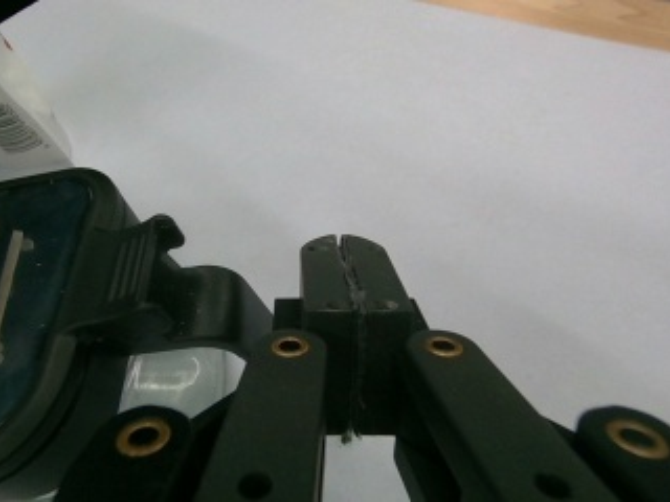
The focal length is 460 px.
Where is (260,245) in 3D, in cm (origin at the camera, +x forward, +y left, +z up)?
(19.9, 3.3, 0.2)

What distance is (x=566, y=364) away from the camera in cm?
15.2

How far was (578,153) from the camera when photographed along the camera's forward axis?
0.676ft

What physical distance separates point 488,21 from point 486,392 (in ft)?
0.912

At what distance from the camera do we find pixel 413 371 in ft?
0.228

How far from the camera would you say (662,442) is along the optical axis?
2.29 inches

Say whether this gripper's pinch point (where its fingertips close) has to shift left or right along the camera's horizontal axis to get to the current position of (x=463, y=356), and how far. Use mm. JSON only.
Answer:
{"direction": "right", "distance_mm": 19}

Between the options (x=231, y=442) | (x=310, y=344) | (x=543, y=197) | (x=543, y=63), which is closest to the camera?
(x=231, y=442)

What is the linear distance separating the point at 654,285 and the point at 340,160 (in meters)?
0.136

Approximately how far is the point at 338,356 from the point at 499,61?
0.757ft

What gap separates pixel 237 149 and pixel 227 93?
5.7cm

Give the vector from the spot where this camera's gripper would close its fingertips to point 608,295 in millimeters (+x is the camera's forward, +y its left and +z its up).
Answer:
(52, -94, -9)

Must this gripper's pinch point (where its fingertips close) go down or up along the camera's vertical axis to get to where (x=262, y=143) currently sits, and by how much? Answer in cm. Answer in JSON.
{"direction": "up", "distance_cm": 6.4}

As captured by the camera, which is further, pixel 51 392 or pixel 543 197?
pixel 543 197

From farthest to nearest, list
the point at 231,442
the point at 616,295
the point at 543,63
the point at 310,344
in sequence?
1. the point at 543,63
2. the point at 616,295
3. the point at 310,344
4. the point at 231,442

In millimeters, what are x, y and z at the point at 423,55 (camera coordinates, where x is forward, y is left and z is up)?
(269, -51, 114)

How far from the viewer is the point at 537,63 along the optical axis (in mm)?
249

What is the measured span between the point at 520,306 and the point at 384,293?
0.329 feet

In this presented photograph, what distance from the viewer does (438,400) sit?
0.202 ft

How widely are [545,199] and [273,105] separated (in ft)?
0.503

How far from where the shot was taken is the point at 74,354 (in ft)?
0.292

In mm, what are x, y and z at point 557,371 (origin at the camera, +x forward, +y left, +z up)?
(151, -71, -39)

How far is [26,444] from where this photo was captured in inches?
3.09

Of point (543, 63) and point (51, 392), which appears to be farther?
point (543, 63)

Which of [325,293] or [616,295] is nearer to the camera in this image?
[325,293]

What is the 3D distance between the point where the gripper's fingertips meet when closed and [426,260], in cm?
7.9

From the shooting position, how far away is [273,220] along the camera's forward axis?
0.207 metres
